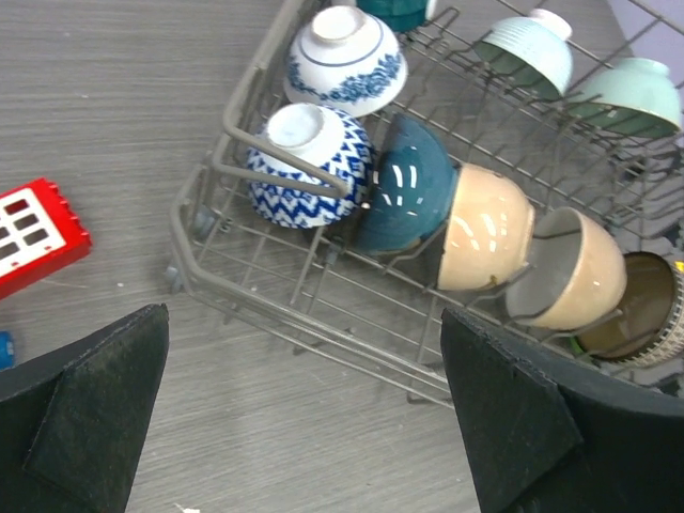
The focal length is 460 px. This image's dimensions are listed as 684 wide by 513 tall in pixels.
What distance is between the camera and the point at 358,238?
1.235ft

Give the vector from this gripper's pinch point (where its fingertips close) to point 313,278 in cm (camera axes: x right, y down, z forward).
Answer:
(-1.5, 0.2, 29.2)

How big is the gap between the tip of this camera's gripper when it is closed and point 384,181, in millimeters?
216

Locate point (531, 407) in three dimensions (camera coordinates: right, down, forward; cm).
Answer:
(3.6, 2.9, 9.0)

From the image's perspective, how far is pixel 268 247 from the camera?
17.09 inches

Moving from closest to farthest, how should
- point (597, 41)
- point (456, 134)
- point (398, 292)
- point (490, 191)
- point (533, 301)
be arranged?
point (490, 191) → point (533, 301) → point (398, 292) → point (456, 134) → point (597, 41)

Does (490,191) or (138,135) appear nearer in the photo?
(490,191)

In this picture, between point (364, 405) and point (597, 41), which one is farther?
point (597, 41)

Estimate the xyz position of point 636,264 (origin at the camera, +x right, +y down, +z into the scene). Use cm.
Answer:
(27.5, 0.8, 44.8)

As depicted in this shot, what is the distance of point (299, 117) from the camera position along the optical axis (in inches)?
14.19

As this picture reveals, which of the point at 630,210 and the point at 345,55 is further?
the point at 630,210

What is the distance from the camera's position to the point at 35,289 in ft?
1.15

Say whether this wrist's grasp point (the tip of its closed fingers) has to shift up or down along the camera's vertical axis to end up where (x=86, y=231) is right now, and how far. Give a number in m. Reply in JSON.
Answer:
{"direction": "up", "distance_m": 0.039}

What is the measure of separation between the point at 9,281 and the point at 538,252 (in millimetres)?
442

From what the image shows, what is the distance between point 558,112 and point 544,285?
27.0cm

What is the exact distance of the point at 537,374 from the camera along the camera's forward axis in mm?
89

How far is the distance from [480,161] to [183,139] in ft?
1.14

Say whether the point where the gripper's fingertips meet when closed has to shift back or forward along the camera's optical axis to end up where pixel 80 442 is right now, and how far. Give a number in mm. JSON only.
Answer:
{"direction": "back", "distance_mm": 61}

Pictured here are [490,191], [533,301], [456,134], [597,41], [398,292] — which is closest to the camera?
[490,191]

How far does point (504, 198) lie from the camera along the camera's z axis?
15.19 inches

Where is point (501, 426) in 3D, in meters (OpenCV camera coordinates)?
(0.035, 0.038, 0.104)

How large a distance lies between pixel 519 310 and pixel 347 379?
169mm

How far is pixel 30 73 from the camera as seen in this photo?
403 mm

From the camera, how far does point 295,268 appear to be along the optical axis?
1.434 ft

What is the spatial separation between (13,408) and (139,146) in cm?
39.8

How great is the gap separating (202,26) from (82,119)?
171 millimetres

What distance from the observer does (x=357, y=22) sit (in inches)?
15.90
